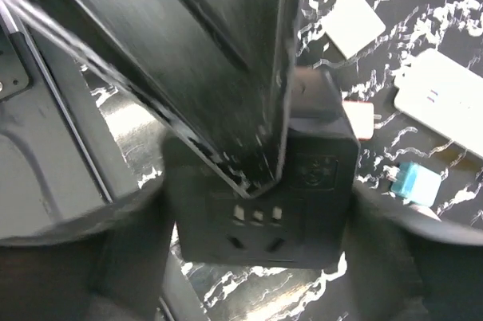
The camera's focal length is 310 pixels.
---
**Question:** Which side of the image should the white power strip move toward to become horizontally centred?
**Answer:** left

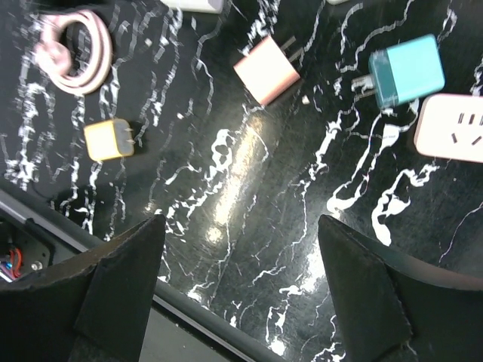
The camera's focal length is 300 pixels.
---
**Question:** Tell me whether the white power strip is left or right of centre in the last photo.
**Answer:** right

